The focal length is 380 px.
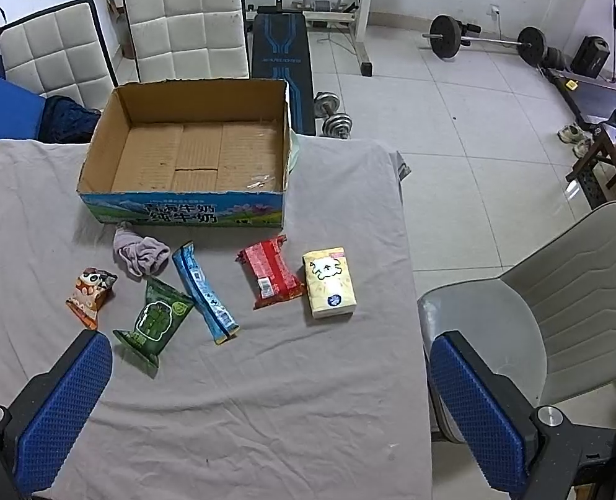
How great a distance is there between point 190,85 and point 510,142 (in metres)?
1.646

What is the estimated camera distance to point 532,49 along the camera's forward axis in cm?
197.9

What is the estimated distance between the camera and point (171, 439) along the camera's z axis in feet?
1.368

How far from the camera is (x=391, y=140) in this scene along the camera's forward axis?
1572 millimetres

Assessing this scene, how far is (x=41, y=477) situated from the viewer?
6.4cm

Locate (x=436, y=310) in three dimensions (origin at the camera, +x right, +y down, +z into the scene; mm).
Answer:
(285, 136, 809)

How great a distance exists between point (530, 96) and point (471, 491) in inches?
81.67

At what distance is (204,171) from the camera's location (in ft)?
2.001

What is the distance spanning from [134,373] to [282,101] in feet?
1.610

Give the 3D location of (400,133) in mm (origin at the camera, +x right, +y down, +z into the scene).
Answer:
(412, -503, 1598)

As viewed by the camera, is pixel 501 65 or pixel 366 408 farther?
pixel 501 65

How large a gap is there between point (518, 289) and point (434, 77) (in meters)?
1.431

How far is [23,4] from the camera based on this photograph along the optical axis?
31.87 inches

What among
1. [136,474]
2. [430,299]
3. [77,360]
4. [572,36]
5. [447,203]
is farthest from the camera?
[572,36]

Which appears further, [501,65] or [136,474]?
[501,65]

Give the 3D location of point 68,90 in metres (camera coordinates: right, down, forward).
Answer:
(-0.746, -0.494, 0.952)

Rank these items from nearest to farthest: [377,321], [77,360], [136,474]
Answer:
[77,360] < [136,474] < [377,321]

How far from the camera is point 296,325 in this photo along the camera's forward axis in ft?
1.673

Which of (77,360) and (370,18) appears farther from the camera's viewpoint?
(370,18)

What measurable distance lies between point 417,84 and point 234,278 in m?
1.683

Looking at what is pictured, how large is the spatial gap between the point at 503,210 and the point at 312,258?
1.261 meters

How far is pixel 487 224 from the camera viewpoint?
4.643 feet

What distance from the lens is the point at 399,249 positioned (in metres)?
0.579
